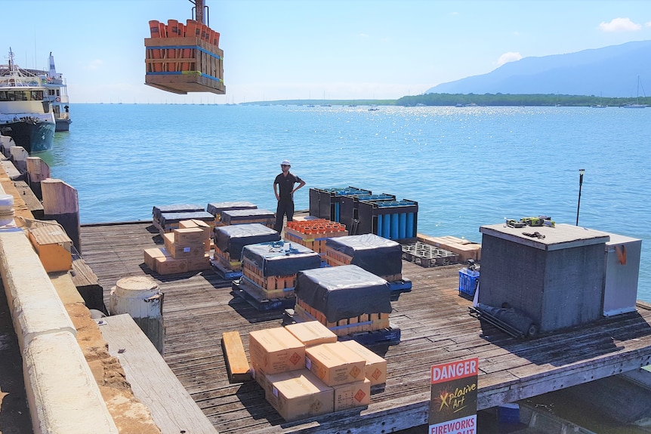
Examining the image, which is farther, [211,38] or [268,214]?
[268,214]

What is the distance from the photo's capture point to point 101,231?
1736 cm

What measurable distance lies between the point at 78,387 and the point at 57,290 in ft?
11.5

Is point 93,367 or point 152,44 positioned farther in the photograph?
point 152,44

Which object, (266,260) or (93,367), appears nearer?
(93,367)

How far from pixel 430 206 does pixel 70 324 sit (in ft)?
140

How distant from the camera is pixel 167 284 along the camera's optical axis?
1237cm

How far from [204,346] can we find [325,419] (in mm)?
2896

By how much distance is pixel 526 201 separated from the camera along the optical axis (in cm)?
4753

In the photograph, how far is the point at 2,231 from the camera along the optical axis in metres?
6.92

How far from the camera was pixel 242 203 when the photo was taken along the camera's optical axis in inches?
675

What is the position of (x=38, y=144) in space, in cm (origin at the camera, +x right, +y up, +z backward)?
(-3375, 854, -6962)

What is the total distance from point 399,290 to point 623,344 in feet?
13.8

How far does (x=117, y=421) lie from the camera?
370 cm

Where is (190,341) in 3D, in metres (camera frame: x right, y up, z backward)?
(-2.15, -1.99, -9.43)

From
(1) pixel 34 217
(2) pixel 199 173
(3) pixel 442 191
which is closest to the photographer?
(1) pixel 34 217

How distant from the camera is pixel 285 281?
1110 centimetres

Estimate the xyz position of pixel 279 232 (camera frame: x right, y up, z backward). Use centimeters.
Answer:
(-123, -41, -1591)

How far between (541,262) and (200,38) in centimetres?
766

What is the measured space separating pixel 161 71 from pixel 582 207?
38.7 m

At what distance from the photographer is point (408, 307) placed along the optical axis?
11281 mm

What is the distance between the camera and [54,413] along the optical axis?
119 inches

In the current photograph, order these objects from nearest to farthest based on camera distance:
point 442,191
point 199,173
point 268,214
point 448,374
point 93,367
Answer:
1. point 93,367
2. point 448,374
3. point 268,214
4. point 442,191
5. point 199,173
